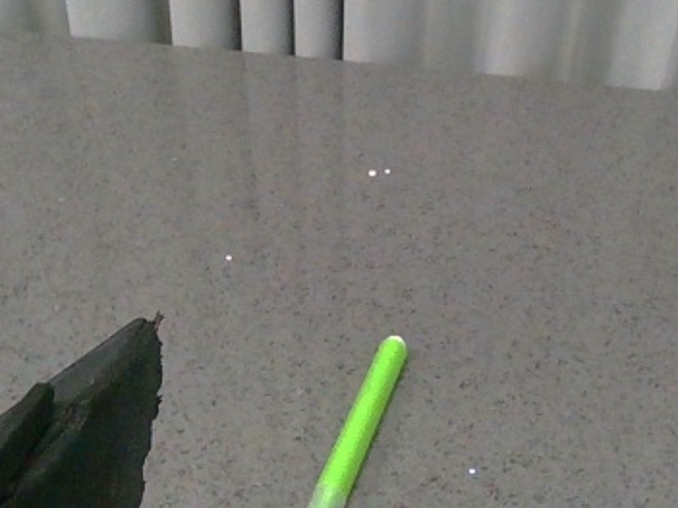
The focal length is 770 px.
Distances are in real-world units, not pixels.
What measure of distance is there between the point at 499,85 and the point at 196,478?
469 mm

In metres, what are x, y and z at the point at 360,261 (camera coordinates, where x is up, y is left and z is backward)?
(-0.004, -0.014, -0.489)

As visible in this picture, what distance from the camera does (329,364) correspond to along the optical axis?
420 millimetres

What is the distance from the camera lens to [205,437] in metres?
0.384

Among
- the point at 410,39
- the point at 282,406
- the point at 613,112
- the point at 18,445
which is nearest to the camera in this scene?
the point at 18,445

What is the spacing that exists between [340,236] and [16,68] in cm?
39.6

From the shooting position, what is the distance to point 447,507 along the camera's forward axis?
351 millimetres

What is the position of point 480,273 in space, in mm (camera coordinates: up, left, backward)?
(-12, -88, -479)

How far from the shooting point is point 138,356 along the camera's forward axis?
0.095 metres

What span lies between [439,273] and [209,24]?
396mm

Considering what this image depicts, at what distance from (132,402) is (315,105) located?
58.4 cm

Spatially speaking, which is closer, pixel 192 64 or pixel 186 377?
pixel 186 377

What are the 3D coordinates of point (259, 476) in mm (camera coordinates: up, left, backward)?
(-101, 35, -366)

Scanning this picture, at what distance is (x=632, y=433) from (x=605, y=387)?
31mm

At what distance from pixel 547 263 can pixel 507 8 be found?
0.959ft

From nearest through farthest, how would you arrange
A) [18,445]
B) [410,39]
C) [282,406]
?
[18,445]
[282,406]
[410,39]

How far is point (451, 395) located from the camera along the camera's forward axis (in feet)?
1.317

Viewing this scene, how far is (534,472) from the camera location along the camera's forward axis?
363 mm

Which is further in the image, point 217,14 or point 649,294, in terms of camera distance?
point 217,14

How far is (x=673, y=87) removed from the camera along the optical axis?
0.694m

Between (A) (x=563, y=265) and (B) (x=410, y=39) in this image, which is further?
(B) (x=410, y=39)

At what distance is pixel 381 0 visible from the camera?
0.687m

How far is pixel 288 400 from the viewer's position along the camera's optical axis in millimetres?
402
